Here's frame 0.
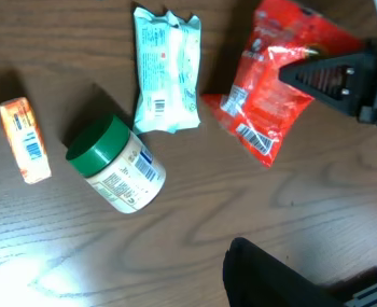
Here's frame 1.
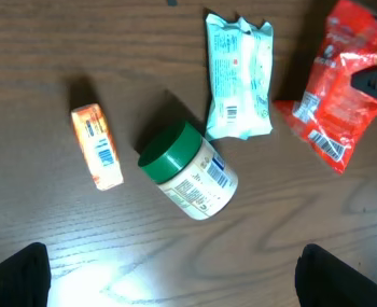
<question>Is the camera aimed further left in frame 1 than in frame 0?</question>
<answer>Yes</answer>
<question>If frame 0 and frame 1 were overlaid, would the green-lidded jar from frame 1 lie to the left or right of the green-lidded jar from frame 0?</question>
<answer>Right</answer>
